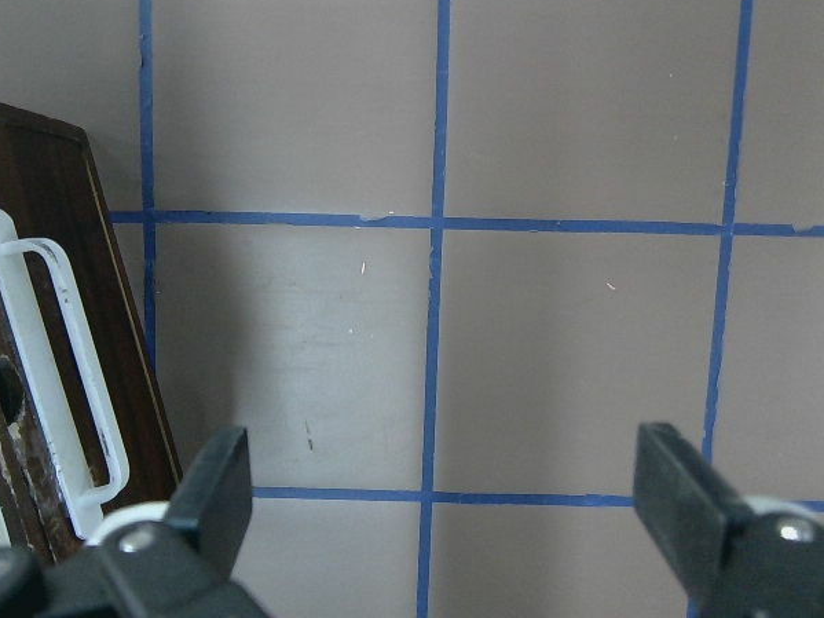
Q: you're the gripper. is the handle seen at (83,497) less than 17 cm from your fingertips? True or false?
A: False.
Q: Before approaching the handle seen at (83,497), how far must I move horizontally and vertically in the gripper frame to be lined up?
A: 20.0 cm left; 13.0 cm down.
